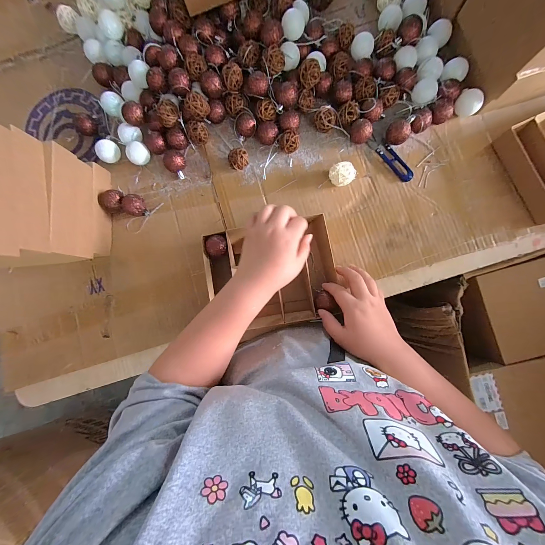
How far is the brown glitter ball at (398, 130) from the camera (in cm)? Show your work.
Edges: (398, 119), (398, 145)
Actual size ≈ 4.5 cm
Apparent size = 145 − 119 = 26 px
Focal length ≈ 240 px
Distance from the camera = focal length × actual size ÷ apparent size = 240 × 4.5 ÷ 26 = 41.5 cm
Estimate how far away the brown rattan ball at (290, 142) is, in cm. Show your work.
Edges: (289, 129), (289, 154)
Actual size ≈ 4.3 cm
Apparent size = 154 − 129 = 25 px
Distance from the camera = focal length × actual size ÷ apparent size = 240 × 4.3 ÷ 25 = 41.3 cm
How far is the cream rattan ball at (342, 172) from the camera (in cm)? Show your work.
Edges: (328, 173), (356, 173)
Actual size ≈ 4.8 cm
Apparent size = 356 − 328 = 28 px
Distance from the camera = focal length × actual size ÷ apparent size = 240 × 4.8 ÷ 28 = 41.1 cm
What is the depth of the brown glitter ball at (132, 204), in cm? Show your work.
Edges: (120, 205), (146, 205)
Actual size ≈ 4.5 cm
Apparent size = 146 − 120 = 26 px
Distance from the camera = focal length × actual size ÷ apparent size = 240 × 4.5 ÷ 26 = 41.5 cm
